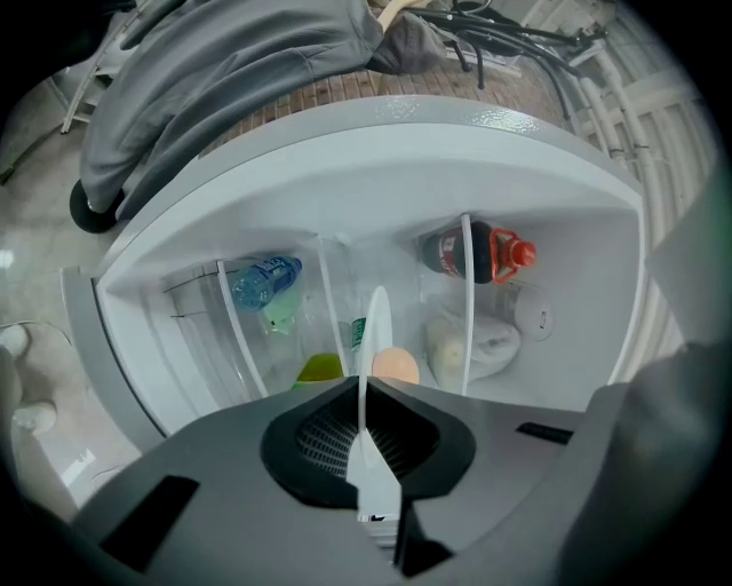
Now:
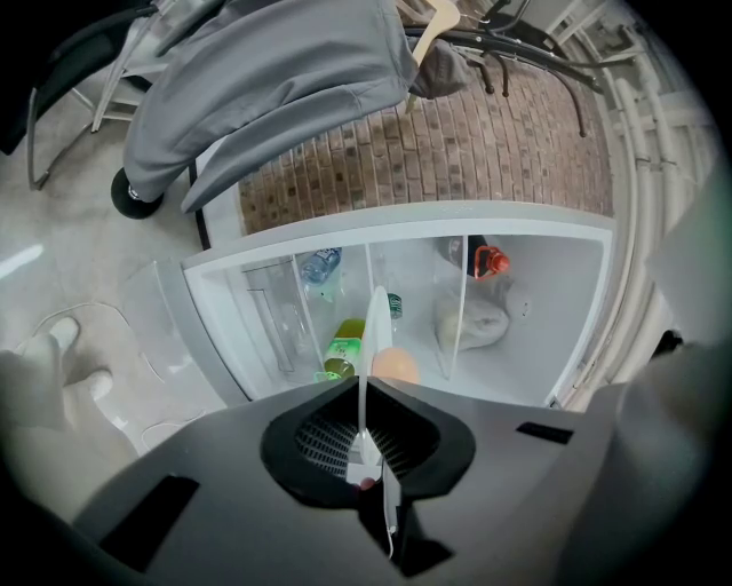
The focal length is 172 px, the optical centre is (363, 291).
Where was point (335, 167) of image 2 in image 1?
hidden
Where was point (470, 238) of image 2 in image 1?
[472, 224]
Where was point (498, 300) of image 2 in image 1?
[503, 315]
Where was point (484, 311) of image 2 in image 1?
[489, 330]
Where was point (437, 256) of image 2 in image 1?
[422, 268]
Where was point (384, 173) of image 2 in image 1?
hidden
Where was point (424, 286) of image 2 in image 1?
[410, 307]
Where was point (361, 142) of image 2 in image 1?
hidden
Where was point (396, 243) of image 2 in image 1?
[370, 255]
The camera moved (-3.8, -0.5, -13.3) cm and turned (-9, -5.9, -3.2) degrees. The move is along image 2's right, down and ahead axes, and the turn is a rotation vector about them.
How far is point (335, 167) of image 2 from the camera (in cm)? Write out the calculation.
In image 1: hidden, so can't triangulate
Estimated depth ≈ 63.5 cm
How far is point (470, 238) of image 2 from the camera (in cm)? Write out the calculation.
In image 1: (472, 224)
Lens distortion: too large to triangulate
Estimated depth ≈ 32.3 cm
